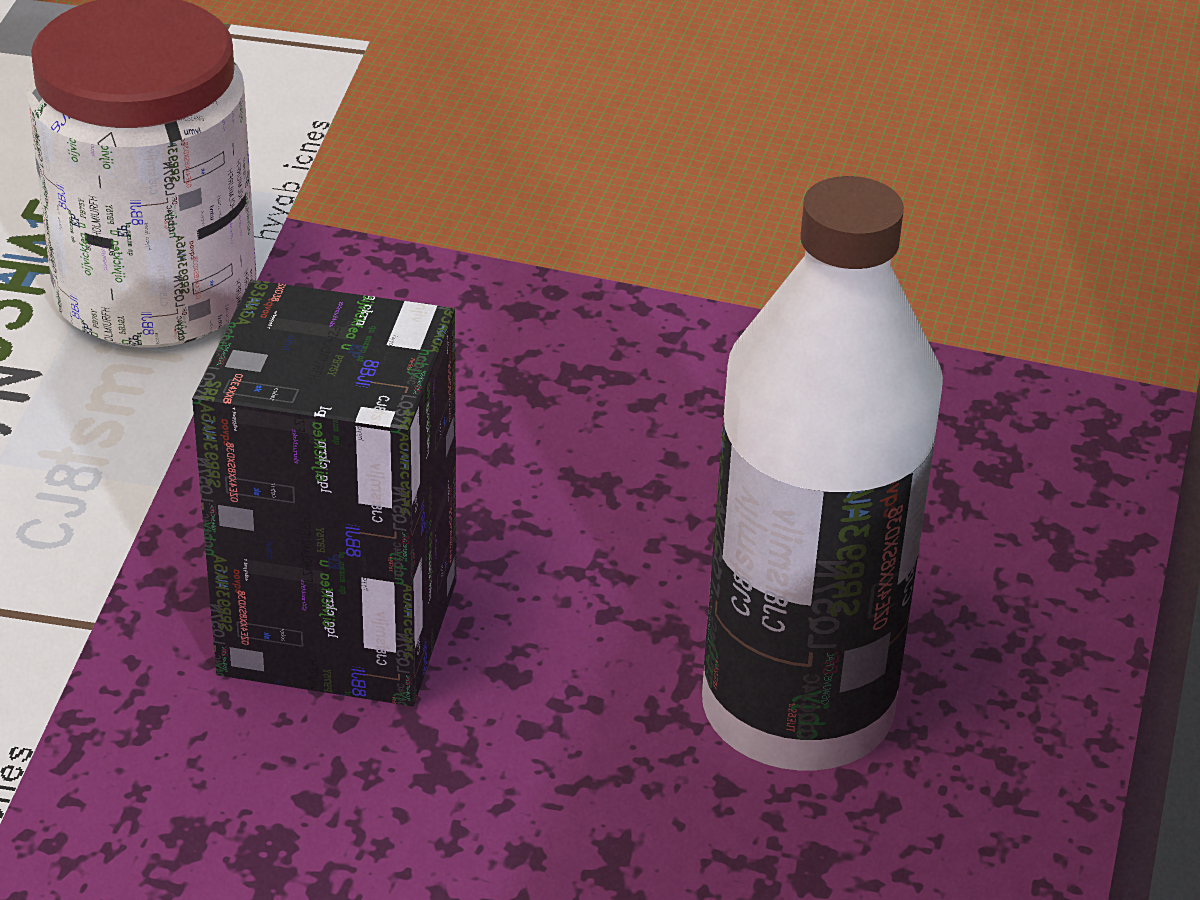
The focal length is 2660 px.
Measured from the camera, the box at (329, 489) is 86.5 cm away.
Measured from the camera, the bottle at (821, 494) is 82.6 cm away.
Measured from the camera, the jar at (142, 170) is 101.1 cm away.
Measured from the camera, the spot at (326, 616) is 90.2 cm away.
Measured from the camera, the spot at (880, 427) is 81.3 cm away.
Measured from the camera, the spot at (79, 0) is 262.8 cm away.
